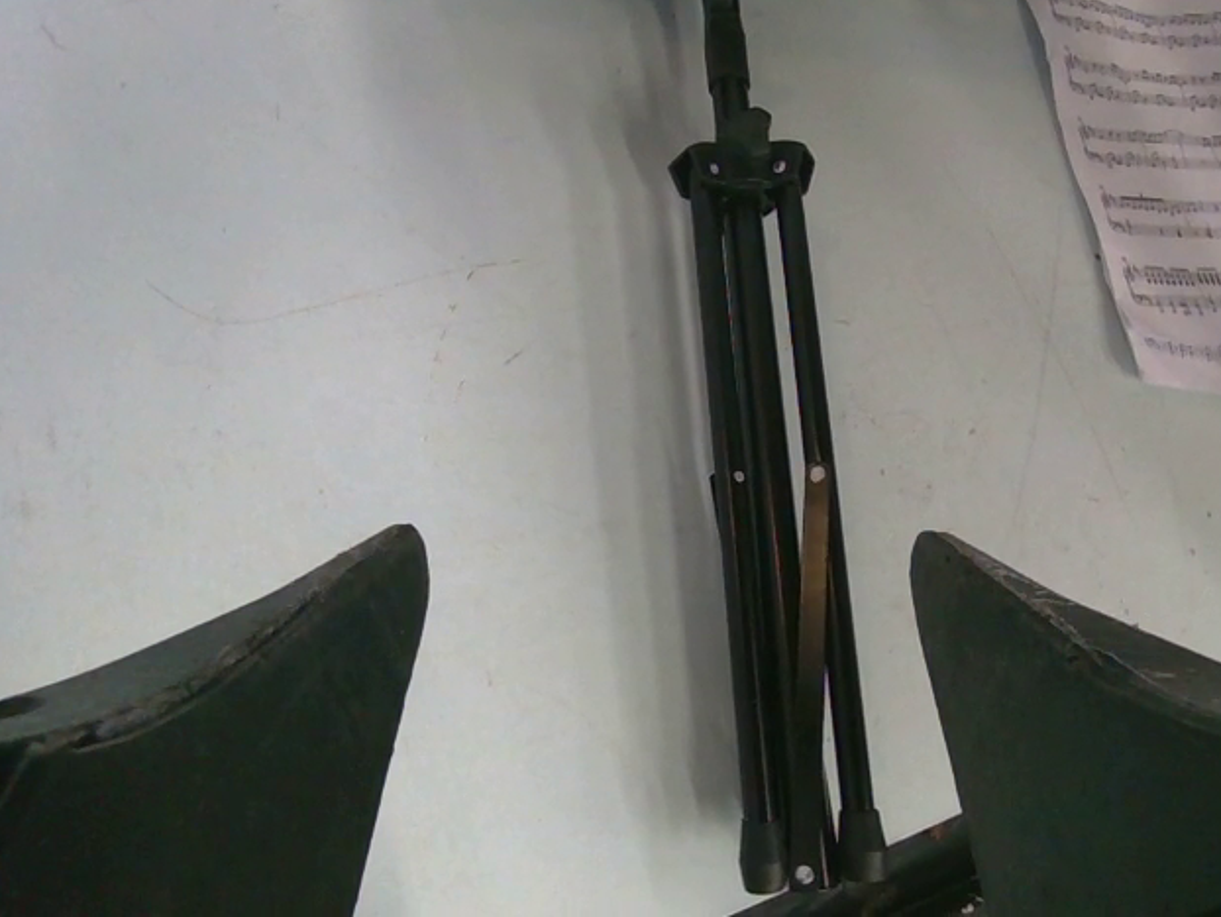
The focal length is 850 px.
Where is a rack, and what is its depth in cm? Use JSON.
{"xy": [770, 564], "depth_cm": 34.5}
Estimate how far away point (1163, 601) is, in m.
0.438
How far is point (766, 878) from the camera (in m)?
0.314
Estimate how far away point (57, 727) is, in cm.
6.8
